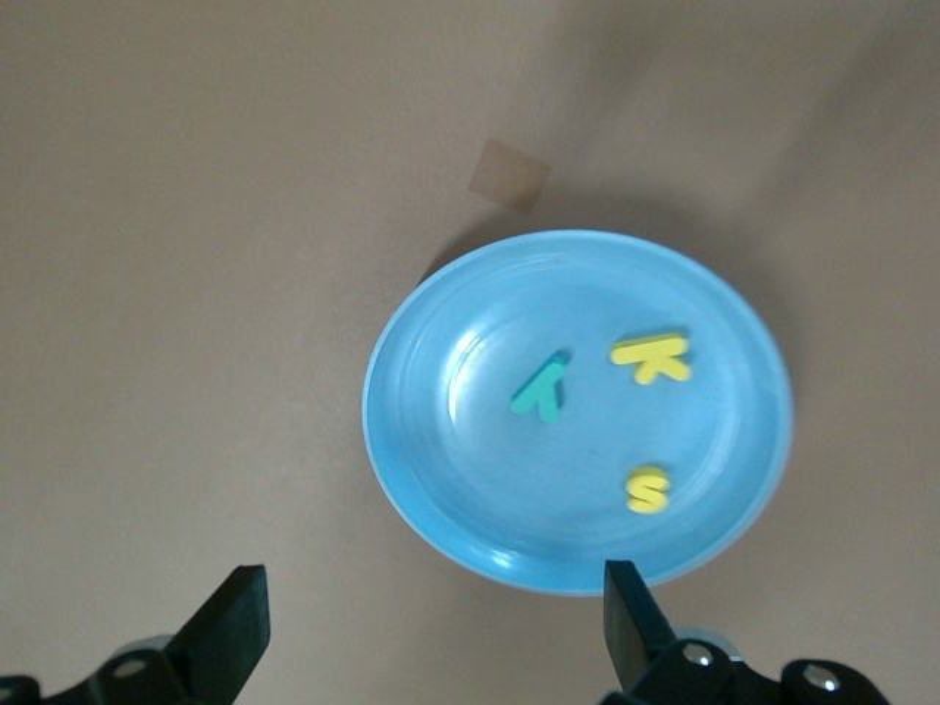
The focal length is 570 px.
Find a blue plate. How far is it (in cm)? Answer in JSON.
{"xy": [441, 501], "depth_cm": 30.4}
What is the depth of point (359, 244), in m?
0.27
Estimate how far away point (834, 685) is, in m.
0.09
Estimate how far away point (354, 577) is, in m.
0.36
